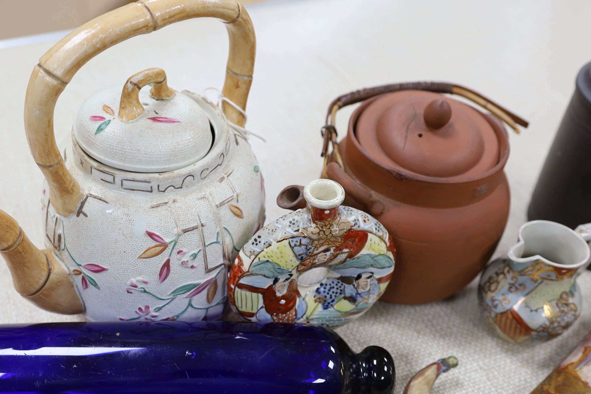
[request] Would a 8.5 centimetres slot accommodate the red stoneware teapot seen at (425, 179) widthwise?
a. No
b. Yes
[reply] a.
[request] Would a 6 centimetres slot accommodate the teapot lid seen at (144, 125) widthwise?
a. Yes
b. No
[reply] b.
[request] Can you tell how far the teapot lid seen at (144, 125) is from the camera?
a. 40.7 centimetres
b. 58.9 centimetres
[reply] b.
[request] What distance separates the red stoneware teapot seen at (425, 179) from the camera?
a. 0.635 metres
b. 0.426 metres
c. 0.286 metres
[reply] a.
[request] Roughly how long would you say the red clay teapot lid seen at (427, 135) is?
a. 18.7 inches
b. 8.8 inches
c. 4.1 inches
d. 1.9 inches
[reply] c.
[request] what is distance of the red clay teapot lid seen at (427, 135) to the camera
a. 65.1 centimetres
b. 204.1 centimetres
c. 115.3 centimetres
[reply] a.
